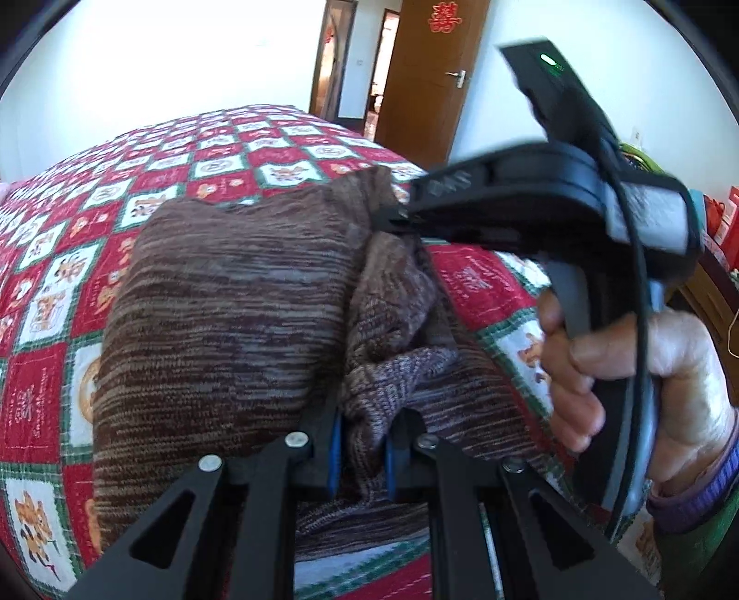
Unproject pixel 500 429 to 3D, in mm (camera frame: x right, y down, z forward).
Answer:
(72, 59, 126)

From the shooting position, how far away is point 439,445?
76 millimetres

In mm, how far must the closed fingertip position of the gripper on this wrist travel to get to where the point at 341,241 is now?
83

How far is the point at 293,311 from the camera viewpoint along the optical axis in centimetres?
12.6

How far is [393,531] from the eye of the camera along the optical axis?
0.10 m

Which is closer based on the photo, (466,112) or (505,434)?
(505,434)

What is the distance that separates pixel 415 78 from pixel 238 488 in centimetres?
266.8

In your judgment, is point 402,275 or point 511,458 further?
point 402,275

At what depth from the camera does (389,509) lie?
0.10m

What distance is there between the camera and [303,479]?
0.07 meters

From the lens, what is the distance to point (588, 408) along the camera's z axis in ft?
0.27

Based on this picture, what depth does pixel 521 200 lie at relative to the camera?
7.2cm

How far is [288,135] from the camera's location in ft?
1.61

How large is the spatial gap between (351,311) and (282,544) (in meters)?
0.10

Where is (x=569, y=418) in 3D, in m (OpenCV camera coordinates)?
(0.087, 0.043, 0.088)

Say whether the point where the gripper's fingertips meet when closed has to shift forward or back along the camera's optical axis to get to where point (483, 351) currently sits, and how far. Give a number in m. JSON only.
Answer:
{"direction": "forward", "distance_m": 0.046}

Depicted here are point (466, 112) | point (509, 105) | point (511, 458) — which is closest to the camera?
point (511, 458)

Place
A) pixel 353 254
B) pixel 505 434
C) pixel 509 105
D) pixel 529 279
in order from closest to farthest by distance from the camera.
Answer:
pixel 505 434 → pixel 353 254 → pixel 529 279 → pixel 509 105

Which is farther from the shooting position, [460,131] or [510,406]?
[460,131]

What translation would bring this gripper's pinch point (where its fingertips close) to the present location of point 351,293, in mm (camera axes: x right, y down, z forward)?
(-5, -45, 9)

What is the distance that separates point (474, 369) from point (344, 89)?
431.0 centimetres

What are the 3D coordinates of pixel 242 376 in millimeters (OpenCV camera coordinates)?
(-50, 26, 110)

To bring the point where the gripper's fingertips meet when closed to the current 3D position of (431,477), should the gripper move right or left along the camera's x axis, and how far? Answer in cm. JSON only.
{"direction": "right", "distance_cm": 1.9}

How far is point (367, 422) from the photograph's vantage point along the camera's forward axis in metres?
0.09

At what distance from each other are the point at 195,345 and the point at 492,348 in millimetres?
178

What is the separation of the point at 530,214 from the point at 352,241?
10.7 centimetres

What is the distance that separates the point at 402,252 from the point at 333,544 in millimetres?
153
